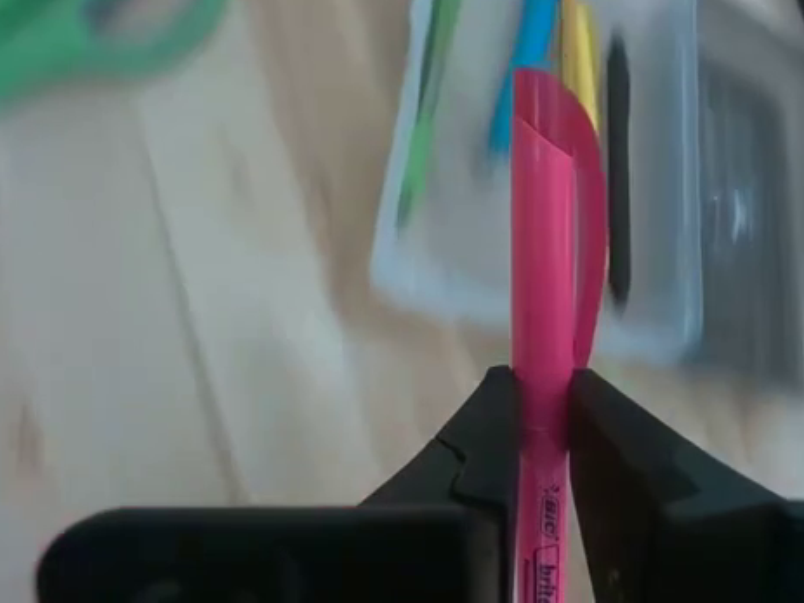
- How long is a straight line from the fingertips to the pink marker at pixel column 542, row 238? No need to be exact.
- 31mm
